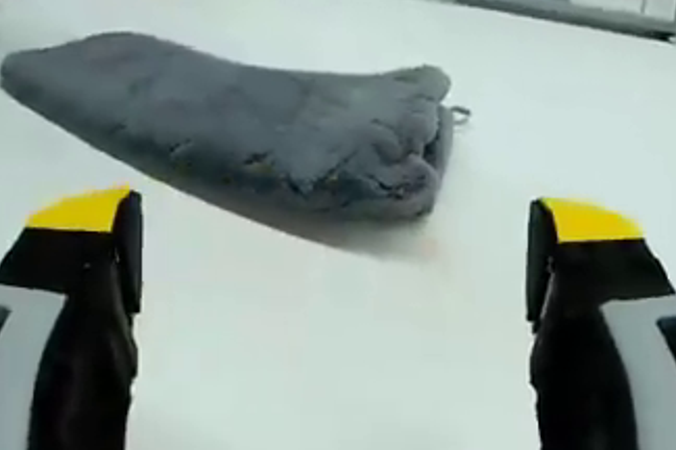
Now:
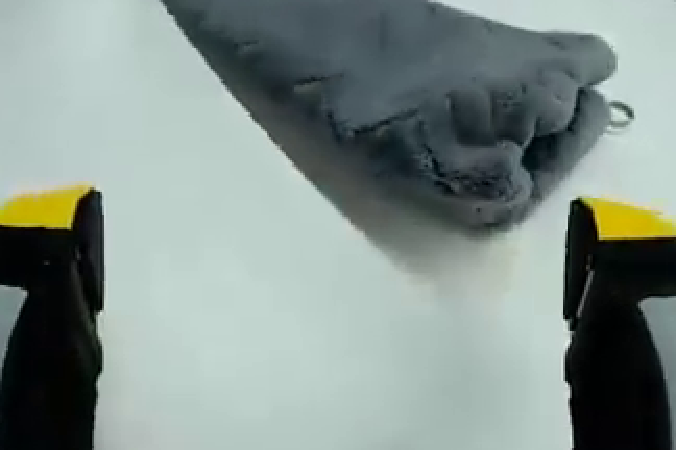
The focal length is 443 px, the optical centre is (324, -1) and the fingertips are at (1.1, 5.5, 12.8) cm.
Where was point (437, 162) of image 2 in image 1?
[380, 182]
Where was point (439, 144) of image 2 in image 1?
[375, 171]
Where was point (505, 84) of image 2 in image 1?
[395, 119]
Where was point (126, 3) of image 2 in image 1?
[20, 128]
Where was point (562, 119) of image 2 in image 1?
[433, 131]
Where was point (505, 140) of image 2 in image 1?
[410, 155]
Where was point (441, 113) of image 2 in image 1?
[368, 151]
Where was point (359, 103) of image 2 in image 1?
[305, 164]
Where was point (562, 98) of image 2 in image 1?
[431, 117]
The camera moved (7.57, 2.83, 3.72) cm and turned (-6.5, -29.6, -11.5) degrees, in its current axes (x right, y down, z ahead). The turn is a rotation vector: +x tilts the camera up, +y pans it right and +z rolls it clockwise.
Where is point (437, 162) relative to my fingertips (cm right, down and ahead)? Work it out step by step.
Match in image 1: (380, 182)
Lens distortion: large, but it has little effect on this depth
With the camera's turn undone = (380, 182) rotated by (6.5, 29.6, 11.5) degrees = (600, 189)
Parallax in x = 600 - 437 = 163 px
Pixels from centre = 600 - 324 = 276 px
Depth = (focal length * move right - pixels from centre * move ahead) / parallax = (443 * 7.57 - 276 * 3.72) / 163 = (3353.51 - 1026.72) / 163 = 2326.79 / 163 = 14.3 cm
Right of the camera ≈ 3.9 cm
Down from the camera ≈ 5.6 cm
Offset = (right, down, depth) - fingertips = (3.9, 5.6, 14.3) - (1.1, 5.5, 12.8) = (2.8, 0.1, 1.5) cm
Would the fingertips close on that exact spot? maybe
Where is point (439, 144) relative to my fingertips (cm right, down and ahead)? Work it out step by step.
Match in image 1: (375, 171)
Lens distortion: small
With the camera's turn undone = (375, 171) rotated by (6.5, 29.6, 11.5) degrees = (597, 175)
Parallax in x = 597 - 439 = 158 px
Pixels from centre = 597 - 324 = 273 px
Depth = (focal length * move right - pixels from centre * move ahead) / parallax = (443 * 7.57 - 273 * 3.72) / 158 = (3353.51 - 1015.56) / 158 = 2337.95 / 158 = 14.8 cm
Right of the camera ≈ 4.0 cm
Down from the camera ≈ 5.2 cm
Offset = (right, down, depth) - fingertips = (4.0, 5.2, 14.8) - (1.1, 5.5, 12.8) = (2.9, -0.3, 2.0) cm
Would the fingertips close on that exact spot? no
